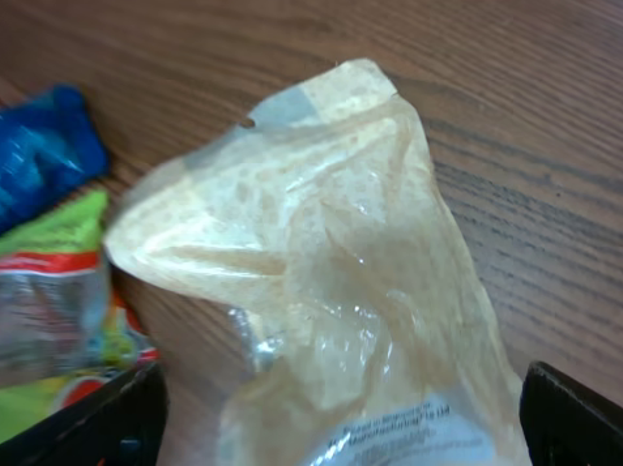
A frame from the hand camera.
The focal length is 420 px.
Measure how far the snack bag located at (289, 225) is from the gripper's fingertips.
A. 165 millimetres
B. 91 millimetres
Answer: B. 91 millimetres
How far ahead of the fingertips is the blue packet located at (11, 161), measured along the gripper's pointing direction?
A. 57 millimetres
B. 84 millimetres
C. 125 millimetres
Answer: C. 125 millimetres
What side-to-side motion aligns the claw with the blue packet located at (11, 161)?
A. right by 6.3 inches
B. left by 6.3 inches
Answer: B. left by 6.3 inches
